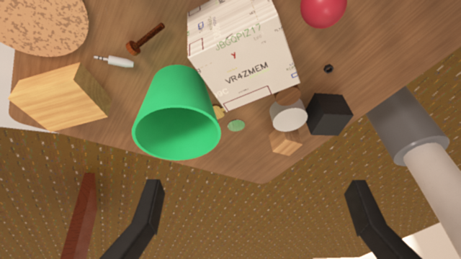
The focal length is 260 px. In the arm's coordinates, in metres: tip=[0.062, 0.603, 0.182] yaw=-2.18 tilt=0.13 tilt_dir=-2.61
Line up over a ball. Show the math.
Ball: at (322, 12)
Where the gripper would land: (230, 55)
Error right in the image ≈ 0.082 m
Error up in the image ≈ 0.011 m
Image right, in the arm's axes = (cos(yaw), sin(yaw)) = (cos(-2.18), sin(-2.18)) = (-0.572, -0.820)
Image up, in the arm's axes = (-sin(yaw), cos(yaw)) = (0.820, -0.572)
Move = error right × image right + error up × image up = 0.082 × (-0.572, -0.820) + 0.011 × (0.820, -0.572) = (-0.038, -0.074) m
Target = tip + move = (0.062, 0.603) + (-0.038, -0.074) = (0.024, 0.529) m
Length of the move = √((-0.038)² + (-0.074)²) = 0.083 m
Lined up to begin with (within 0.02 m)? 0.083 ≥ 0.02, so no
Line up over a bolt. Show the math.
Bolt: at (142, 40)
Where the gripper would land: (230, 55)
Error right in the image ≈ -0.078 m
Error up in the image ≈ -0.021 m, after correcting for the viewing angle (in raw pixels, the point is above the landing spot)
Image right, in the arm's axes = (cos(yaw), sin(yaw)) = (cos(-2.18), sin(-2.18)) = (-0.572, -0.820)
Image up, in the arm's axes = (-sin(yaw), cos(yaw)) = (0.820, -0.572)
Move = error right × image right + error up × image up = -0.078 × (-0.572, -0.820) + (-0.021) × (0.820, -0.572) = (0.027, 0.076) m
Target = tip + move = (0.062, 0.603) + (0.027, 0.076) = (0.089, 0.679) m
Length of the move = √(0.027² + 0.076²) = 0.081 m
Lined up to begin with (within 0.02 m)? 0.081 ≥ 0.02, so no
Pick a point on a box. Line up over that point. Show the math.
Box: at (240, 50)
Where the gripper would land: (230, 55)
Error right in the image ≈ 0.008 m
Error up in the image ≈ 0.003 m
Image right, in the arm's axes = (cos(yaw), sin(yaw)) = (cos(-2.18), sin(-2.18)) = (-0.572, -0.820)
Image up, in the arm's axes = (-sin(yaw), cos(yaw)) = (0.820, -0.572)
Move = error right × image right + error up × image up = 0.008 × (-0.572, -0.820) + 0.003 × (0.820, -0.572) = (-0.002, -0.008) m
Target = tip + move = (0.062, 0.603) + (-0.002, -0.008) = (0.060, 0.595) m
Length of the move = √((-0.002)² + (-0.008)²) = 0.008 m
Lined up to begin with (within 0.02 m)? 0.008 < 0.02, so yes
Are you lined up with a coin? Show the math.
Coin: at (236, 125)
Where the gripper would land: (230, 55)
Error right in the image ≈ 0.015 m
Error up in the image ≈ -0.169 m
Image right, in the arm's axes = (cos(yaw), sin(yaw)) = (cos(-2.18), sin(-2.18)) = (-0.572, -0.820)
Image up, in the arm's axes = (-sin(yaw), cos(yaw)) = (0.820, -0.572)
Move = error right × image right + error up × image up = 0.015 × (-0.572, -0.820) + (-0.169) × (0.820, -0.572) = (-0.147, 0.084) m
Target = tip + move = (0.062, 0.603) + (-0.147, 0.084) = (-0.085, 0.687) m
Length of the move = √((-0.147)² + 0.084²) = 0.169 m
Lined up (within 0.02 m)? 0.169 ≥ 0.02, so no
